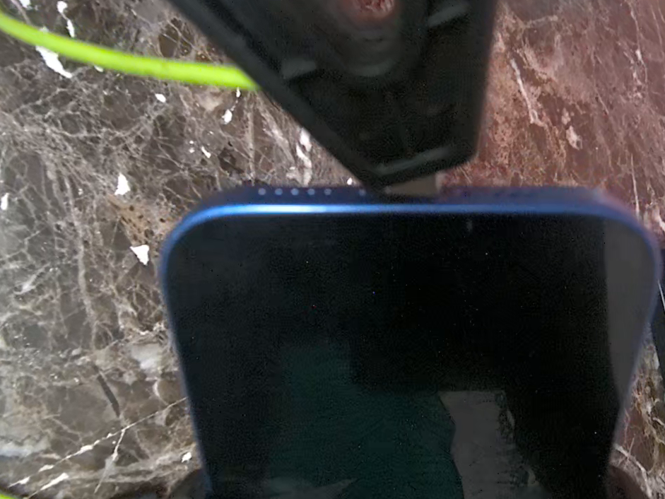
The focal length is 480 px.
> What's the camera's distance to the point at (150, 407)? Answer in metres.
~0.215 m
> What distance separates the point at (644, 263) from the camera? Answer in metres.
~0.060 m
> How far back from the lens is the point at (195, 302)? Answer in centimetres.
~7.1 cm
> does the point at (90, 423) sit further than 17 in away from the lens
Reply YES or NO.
NO
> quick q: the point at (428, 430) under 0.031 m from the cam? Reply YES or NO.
NO
